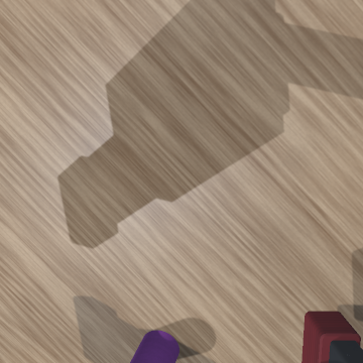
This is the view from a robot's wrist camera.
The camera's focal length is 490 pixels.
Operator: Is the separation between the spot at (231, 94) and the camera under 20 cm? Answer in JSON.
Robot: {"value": true}
